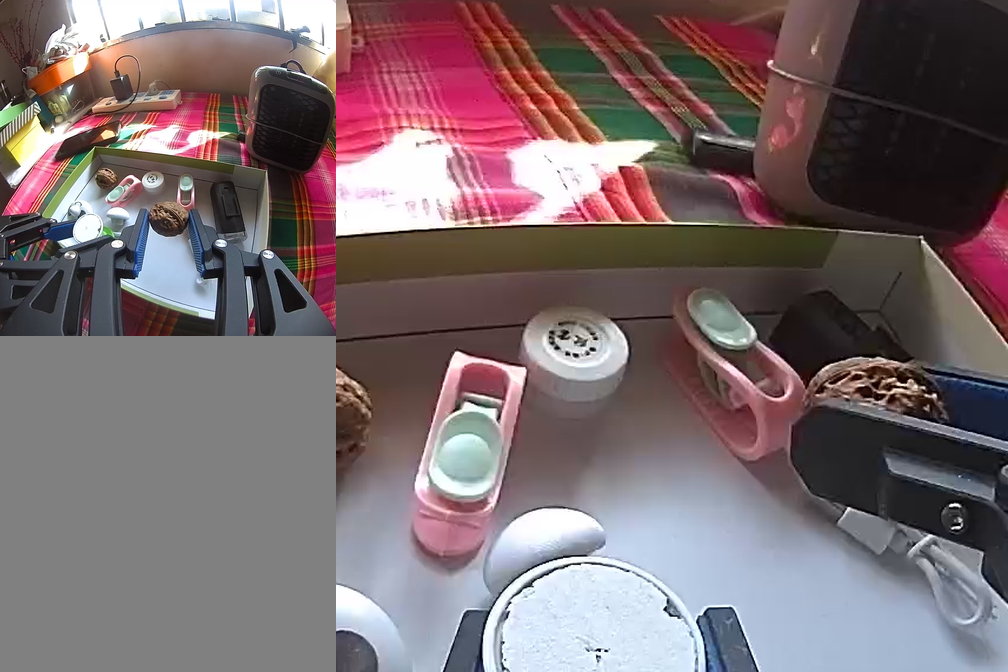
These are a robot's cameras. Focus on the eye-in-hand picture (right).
Give your best guess for how wide the white round cap at (x=576, y=350) is. Use cm. -> 2.6
From the camera, how far is the white round cap at (x=576, y=350), in cm? -> 17.6
